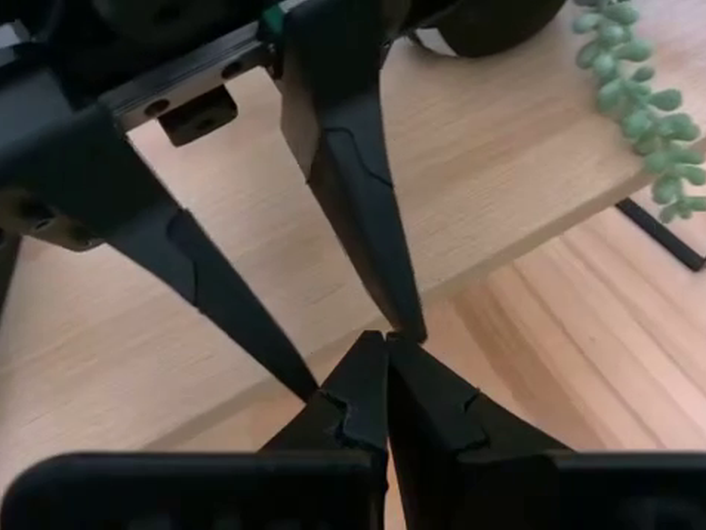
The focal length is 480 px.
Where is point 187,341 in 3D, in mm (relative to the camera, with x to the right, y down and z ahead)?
(-63, 29, 182)

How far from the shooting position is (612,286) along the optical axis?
1.014 feet

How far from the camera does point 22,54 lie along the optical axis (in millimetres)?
95

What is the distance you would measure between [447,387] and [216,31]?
0.097m

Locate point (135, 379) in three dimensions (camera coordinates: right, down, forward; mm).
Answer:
(-82, 43, 179)

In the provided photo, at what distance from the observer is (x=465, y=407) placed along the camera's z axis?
70mm

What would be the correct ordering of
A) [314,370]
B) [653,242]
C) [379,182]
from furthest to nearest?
1. [653,242]
2. [314,370]
3. [379,182]

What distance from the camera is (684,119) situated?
170 mm

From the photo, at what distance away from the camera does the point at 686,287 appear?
0.298m

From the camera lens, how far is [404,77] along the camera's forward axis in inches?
9.34

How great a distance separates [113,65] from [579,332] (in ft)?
0.930

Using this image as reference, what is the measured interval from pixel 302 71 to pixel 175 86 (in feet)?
0.100

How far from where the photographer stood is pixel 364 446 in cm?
5.9

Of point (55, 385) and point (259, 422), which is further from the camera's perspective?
point (259, 422)

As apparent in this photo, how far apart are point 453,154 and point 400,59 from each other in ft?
0.244

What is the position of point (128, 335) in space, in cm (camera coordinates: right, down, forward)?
(-9.0, 2.8, 19.1)

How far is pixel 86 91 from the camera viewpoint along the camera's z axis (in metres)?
0.107

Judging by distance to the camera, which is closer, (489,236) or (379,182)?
(379,182)

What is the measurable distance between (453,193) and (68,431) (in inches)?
6.69

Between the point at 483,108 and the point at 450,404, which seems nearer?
the point at 450,404

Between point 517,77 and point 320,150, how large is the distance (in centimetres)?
14.0

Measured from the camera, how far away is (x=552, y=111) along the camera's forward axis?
20.2 cm

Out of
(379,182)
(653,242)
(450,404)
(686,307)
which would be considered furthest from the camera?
(653,242)
